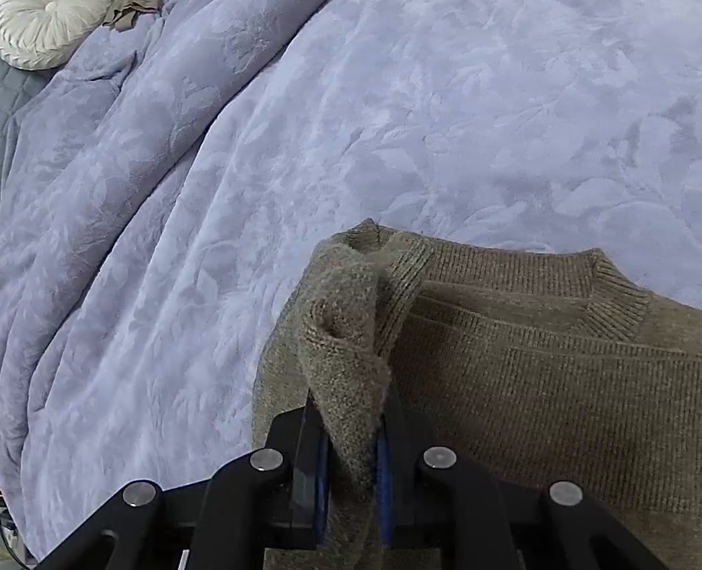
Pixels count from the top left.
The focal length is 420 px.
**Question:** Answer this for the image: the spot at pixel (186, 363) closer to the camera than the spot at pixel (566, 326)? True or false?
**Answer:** false

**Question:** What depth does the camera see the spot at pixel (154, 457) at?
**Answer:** 12.3 inches

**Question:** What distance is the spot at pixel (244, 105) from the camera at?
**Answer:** 14.7 inches

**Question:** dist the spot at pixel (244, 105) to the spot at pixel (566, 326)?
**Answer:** 13.7 inches

